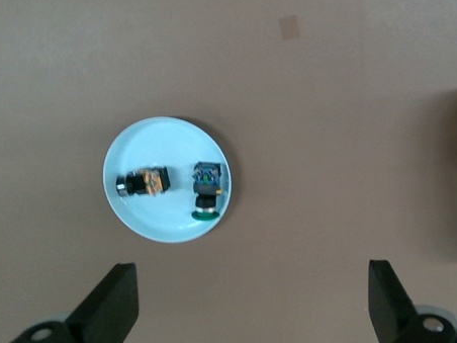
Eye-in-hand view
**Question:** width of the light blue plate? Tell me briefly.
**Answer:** Around 0.189 m across.

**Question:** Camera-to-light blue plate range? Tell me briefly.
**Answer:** About 0.565 m.

